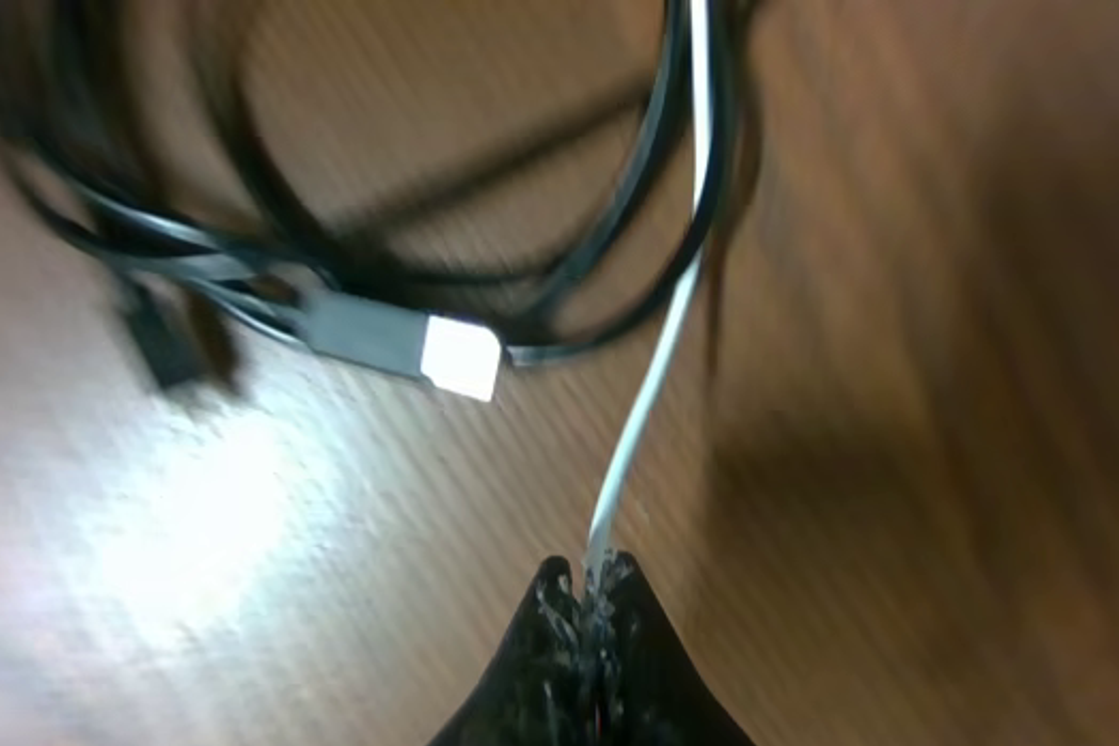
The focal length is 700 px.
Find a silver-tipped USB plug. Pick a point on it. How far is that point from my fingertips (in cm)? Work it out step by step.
Where the fingertips would meet: at (573, 636), depth ≈ 9.5 cm
Silver-tipped USB plug: at (466, 358), depth ≈ 13.8 cm
Forward = object depth - fingertip depth = 13.8 - 9.5 = 4.3 cm
Right of the fingertips ≈ -2.1 cm
Down from the fingertips ≈ -4.0 cm
Straight-line distance = sqrt(forward^2 + right^2 + down^2) = sqrt(4.3^2 + (-2.1)^2 + (-4.0)^2) = 6.2 cm
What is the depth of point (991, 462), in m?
0.148
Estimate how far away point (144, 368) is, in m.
0.150
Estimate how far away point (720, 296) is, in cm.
14.7
